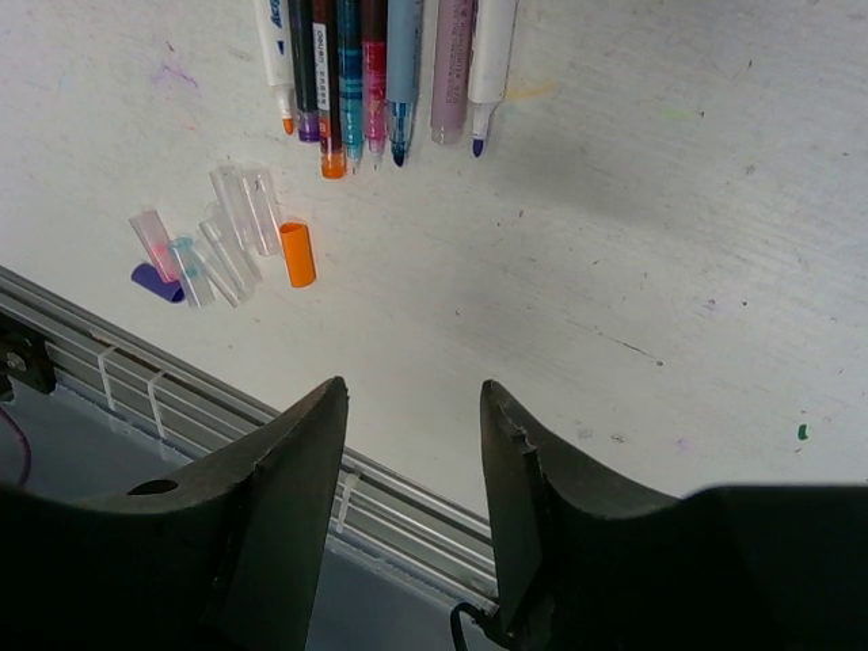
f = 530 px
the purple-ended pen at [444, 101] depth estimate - 18.9 centimeters
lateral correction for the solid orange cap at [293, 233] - Left
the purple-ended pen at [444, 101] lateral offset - Right 0.9 centimeters
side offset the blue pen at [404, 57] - Left 0.5 centimeters
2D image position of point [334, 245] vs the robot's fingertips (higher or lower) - Higher
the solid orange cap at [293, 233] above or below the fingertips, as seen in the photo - Above
